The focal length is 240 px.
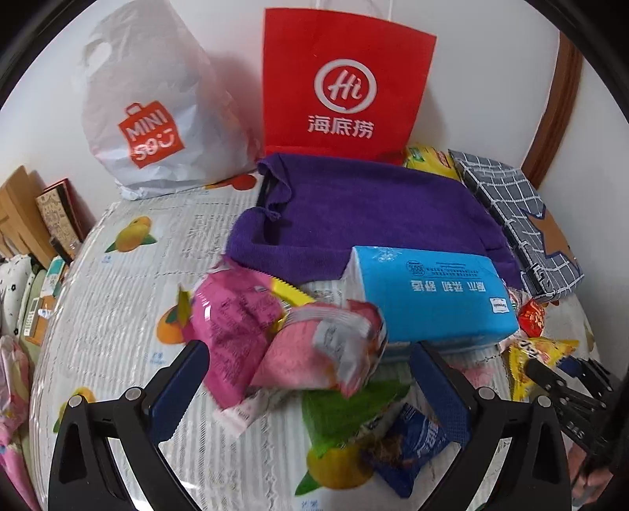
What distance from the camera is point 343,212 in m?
0.305

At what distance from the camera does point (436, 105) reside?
1.163 feet

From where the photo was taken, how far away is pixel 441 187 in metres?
0.353

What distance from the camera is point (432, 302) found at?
0.159 m

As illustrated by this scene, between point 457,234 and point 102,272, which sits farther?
point 457,234

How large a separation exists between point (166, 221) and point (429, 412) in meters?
0.368

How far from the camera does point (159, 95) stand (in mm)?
190

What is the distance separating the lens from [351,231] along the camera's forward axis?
28.2 centimetres

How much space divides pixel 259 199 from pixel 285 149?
0.426ft

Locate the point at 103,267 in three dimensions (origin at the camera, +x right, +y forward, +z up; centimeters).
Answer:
(-26.2, 22.4, 0.8)

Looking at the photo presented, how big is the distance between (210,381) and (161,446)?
8.3 centimetres

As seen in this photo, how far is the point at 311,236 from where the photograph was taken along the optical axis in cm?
27.1

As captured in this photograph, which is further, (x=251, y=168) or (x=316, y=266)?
(x=251, y=168)

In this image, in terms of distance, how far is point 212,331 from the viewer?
0.142m

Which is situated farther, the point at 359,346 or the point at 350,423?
the point at 350,423

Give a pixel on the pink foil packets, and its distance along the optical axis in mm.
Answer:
(239, 324), 148 mm

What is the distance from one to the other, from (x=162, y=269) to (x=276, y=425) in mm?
196

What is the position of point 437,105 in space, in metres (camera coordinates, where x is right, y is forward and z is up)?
(0.262, 0.355, 0.344)
